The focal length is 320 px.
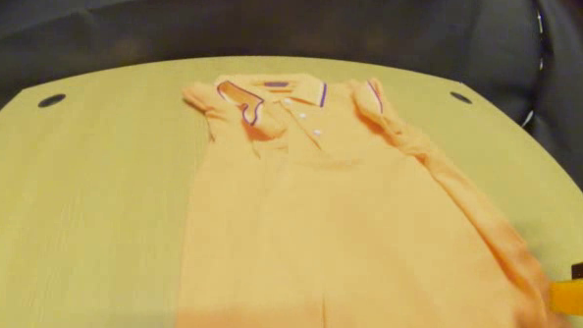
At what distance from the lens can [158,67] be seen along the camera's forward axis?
0.62 m

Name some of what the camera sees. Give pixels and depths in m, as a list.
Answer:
- orange polo shirt [339,274]: 0.223 m
- wooden table [23,254]: 0.195 m

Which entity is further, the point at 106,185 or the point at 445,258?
the point at 106,185

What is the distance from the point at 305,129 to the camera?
0.40 meters

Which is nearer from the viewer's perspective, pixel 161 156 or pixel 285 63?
pixel 161 156

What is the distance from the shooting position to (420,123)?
49.2 cm

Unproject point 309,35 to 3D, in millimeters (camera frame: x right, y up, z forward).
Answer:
(63, 354, 707)

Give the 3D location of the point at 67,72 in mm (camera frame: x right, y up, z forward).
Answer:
(-508, 299, 602)

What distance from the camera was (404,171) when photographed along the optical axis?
1.168ft

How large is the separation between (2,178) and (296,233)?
1.246 ft

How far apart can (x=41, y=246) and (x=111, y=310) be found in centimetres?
11.3

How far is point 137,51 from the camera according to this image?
2.070ft

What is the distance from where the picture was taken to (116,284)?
191 mm

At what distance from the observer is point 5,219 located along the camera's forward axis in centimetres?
22.6

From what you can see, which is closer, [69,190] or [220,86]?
[69,190]

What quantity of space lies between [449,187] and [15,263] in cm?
46.5

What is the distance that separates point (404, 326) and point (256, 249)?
13.4 centimetres

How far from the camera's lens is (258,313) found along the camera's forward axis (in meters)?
0.19
